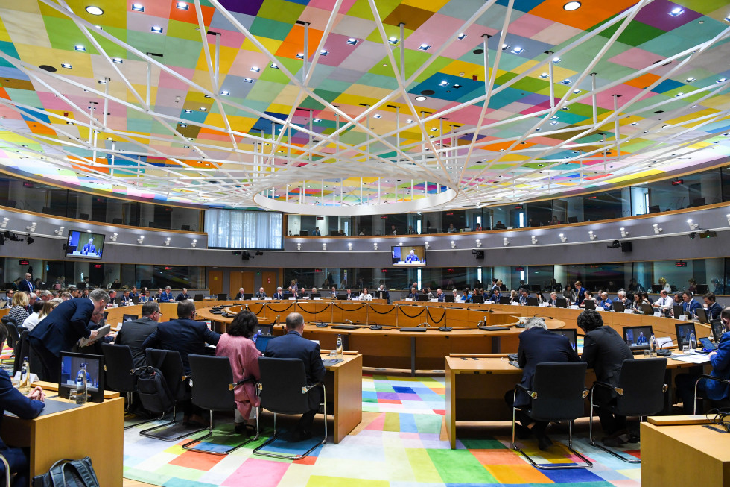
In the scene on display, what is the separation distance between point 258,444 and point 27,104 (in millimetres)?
10398

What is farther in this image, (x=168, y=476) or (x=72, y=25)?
(x=72, y=25)

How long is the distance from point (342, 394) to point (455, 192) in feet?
33.3

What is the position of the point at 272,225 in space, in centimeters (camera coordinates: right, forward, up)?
(-486, 2342, 94)

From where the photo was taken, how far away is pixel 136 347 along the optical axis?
5.21 m

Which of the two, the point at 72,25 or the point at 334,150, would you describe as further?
the point at 334,150

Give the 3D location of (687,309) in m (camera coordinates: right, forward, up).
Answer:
(7.68, 10.62, -1.58)

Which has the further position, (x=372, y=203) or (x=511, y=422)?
(x=372, y=203)

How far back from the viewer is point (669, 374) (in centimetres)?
532

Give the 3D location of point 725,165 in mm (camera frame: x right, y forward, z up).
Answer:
(11115, 13781, 2414)

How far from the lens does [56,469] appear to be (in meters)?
2.66

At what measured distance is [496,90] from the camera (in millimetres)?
7059

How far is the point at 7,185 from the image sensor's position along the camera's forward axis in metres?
15.7

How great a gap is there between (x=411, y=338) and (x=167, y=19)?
21.7 ft

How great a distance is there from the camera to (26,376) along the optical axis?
362 cm

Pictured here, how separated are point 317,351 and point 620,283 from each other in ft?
53.9

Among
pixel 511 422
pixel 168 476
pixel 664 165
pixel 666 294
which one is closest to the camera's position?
pixel 168 476

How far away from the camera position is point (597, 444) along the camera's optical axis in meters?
4.64

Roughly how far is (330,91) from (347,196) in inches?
511

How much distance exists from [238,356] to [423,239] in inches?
734

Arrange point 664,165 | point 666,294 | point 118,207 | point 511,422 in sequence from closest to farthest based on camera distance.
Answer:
point 511,422, point 666,294, point 664,165, point 118,207

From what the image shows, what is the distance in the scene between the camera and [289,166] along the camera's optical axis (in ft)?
38.3

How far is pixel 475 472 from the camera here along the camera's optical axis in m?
3.98
